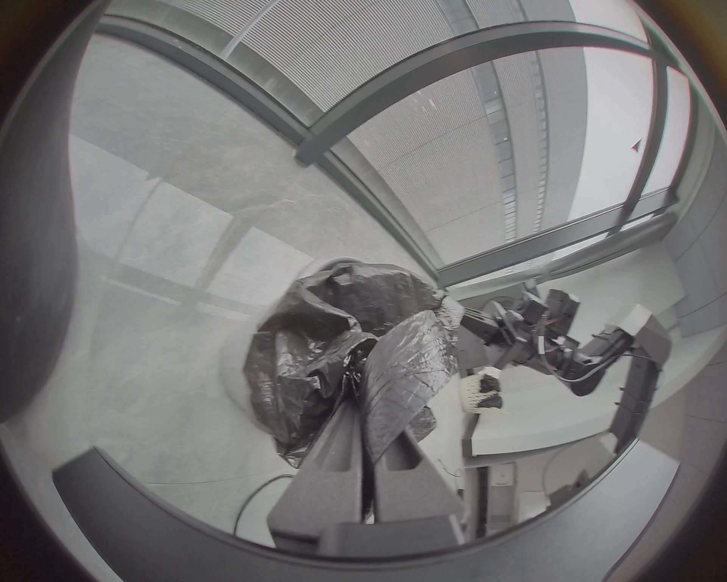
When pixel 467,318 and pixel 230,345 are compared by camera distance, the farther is pixel 230,345.
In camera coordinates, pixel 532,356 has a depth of twenty-one centimetres.
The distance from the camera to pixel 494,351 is twenty-one centimetres.
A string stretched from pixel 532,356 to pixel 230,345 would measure forty-five centimetres.
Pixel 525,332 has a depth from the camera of twenty-one centimetres.
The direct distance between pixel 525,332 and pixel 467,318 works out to nine centimetres.
